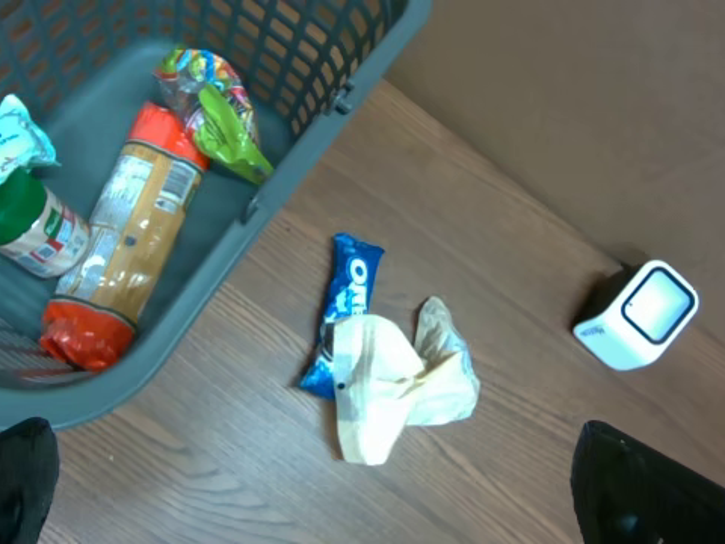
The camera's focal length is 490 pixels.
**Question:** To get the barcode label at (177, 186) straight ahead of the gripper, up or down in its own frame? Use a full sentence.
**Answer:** In the tool frame, pointing straight at the barcode label at (177, 186) requires the gripper to move down.

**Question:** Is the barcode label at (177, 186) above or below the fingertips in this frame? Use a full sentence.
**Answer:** The barcode label at (177, 186) appears above the fingertips in the frame.

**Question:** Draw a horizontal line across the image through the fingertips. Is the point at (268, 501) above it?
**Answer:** No.

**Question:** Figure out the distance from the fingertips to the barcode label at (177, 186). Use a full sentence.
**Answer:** The separation between the fingertips and the barcode label at (177, 186) measures 0.449 meters.

